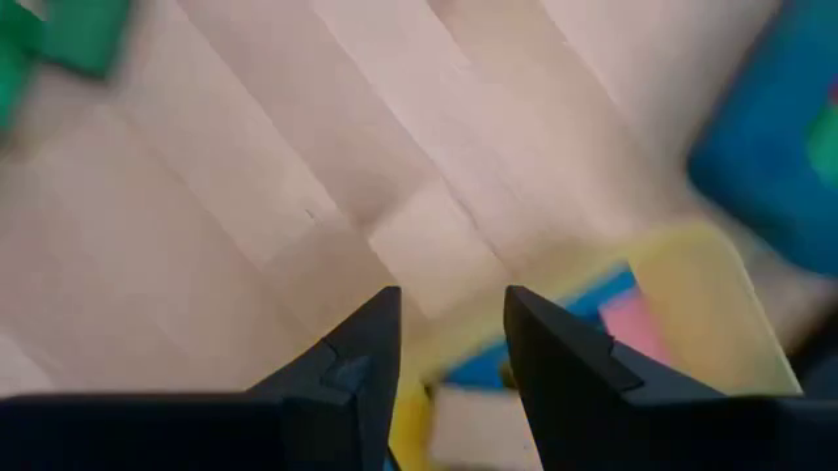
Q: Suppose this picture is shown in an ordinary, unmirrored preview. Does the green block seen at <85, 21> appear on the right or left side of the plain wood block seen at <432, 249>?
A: Left
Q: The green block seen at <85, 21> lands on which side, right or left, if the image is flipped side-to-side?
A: Right
